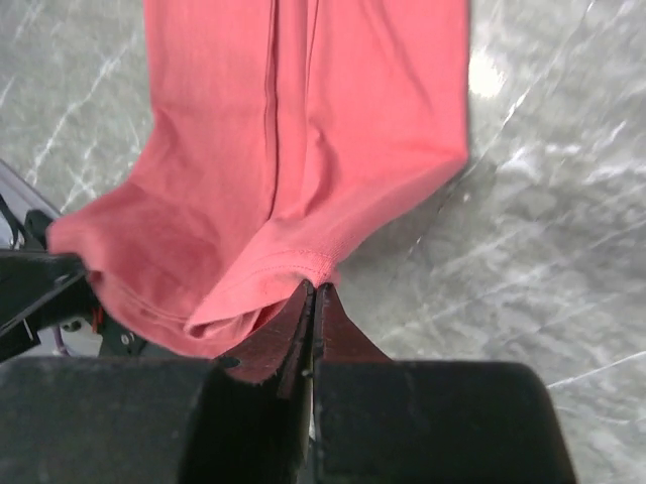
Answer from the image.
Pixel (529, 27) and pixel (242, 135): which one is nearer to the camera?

pixel (529, 27)

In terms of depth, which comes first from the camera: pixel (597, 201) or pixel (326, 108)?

pixel (597, 201)

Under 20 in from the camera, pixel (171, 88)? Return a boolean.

true

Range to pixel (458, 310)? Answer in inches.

11.0 in

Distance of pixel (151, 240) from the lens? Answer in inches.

11.4 in

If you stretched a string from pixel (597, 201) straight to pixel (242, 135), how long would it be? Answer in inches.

9.8 in

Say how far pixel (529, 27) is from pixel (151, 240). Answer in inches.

11.1 in

